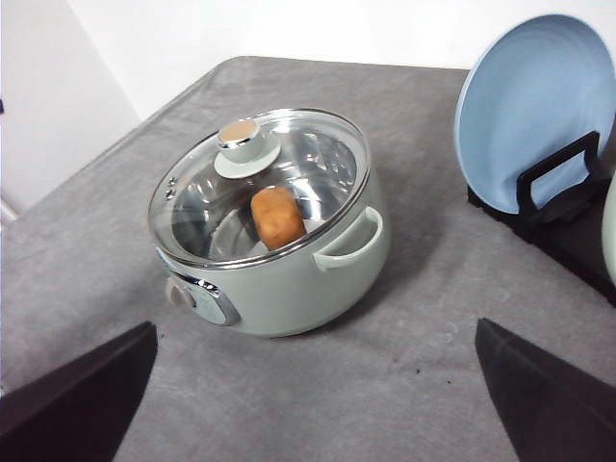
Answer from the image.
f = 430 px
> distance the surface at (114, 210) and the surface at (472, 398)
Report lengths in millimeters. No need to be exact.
624mm
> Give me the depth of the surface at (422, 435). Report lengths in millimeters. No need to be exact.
364mm
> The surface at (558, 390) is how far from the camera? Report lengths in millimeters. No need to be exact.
87mm
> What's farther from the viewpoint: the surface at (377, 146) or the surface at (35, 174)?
The surface at (35, 174)
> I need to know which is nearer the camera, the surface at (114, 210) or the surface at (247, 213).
The surface at (247, 213)
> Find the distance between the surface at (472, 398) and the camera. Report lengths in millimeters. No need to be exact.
375mm
